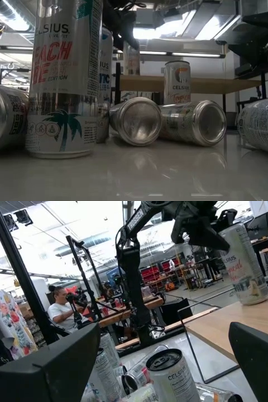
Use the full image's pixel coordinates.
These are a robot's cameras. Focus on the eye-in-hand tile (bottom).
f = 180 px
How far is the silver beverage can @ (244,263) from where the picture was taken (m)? Roughly 0.35 m.
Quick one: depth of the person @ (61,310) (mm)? Maybe 2409 mm.
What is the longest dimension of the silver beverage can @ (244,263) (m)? It's 0.16 m long.
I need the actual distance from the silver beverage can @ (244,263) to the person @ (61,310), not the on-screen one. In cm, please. roughly 248 cm
